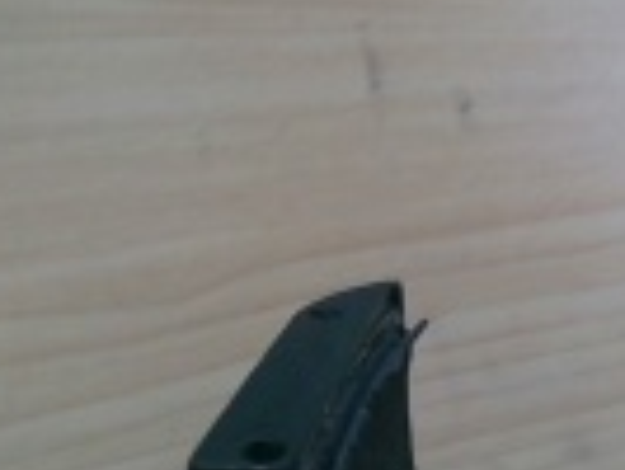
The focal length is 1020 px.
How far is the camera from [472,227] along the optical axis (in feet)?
0.734

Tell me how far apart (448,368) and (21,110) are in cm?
12.1

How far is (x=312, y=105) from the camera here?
25.4cm

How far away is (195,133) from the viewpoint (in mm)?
249

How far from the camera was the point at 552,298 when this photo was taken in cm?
20.9

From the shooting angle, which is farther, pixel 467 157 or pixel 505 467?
pixel 467 157

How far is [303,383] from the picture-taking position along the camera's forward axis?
82 mm

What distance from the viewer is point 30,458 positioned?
192 mm

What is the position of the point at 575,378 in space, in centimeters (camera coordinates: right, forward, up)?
(5.2, 19.4, -2.8)

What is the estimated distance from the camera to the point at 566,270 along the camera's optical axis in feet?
0.701

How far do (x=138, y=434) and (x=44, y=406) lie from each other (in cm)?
1.8

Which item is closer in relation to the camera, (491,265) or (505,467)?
(505,467)

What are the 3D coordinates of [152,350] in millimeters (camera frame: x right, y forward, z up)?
(-29, 206, -22)

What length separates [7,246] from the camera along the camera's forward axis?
0.227 m

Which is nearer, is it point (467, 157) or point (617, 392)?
point (617, 392)

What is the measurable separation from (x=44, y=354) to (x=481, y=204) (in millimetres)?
95

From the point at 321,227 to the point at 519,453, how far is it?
0.069m

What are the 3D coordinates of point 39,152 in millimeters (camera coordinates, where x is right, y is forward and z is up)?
(-58, 246, 18)

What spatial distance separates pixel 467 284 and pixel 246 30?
0.100 meters

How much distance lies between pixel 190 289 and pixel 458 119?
0.078m

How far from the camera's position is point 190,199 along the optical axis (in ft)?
0.767
